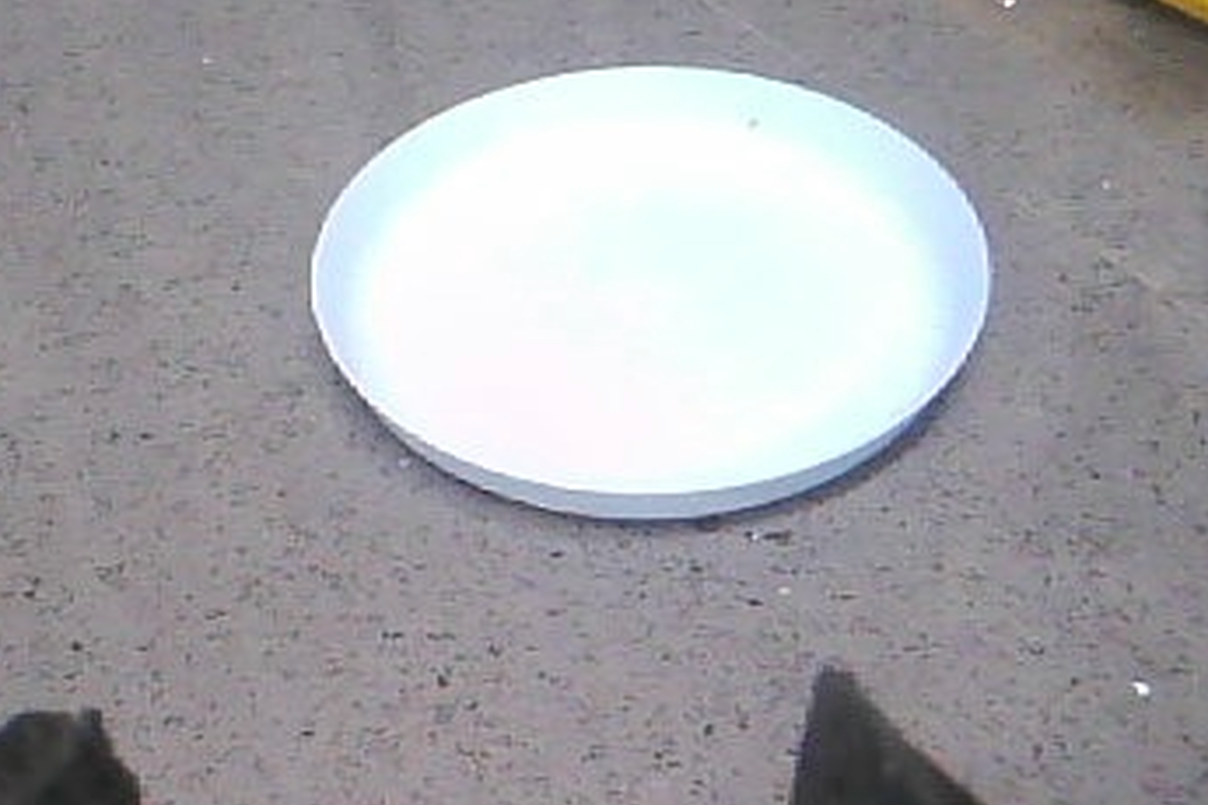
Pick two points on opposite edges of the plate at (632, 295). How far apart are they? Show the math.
True size ≈ 17.9 cm
Edge pixels: (313, 292), (985, 292)
Apparent size = 985 - 313 = 672 px
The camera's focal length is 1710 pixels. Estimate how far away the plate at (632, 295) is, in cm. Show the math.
Depth = focal length * true size / apparent size = 1710 * 17.9 / 672 = 45.5 cm
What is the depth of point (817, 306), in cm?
47.1
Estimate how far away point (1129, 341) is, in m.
0.458
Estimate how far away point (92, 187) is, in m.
0.545
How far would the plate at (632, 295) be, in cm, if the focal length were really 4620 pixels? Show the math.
Depth = focal length * true size / apparent size = 4620 * 17.9 / 672 = 123.1 cm
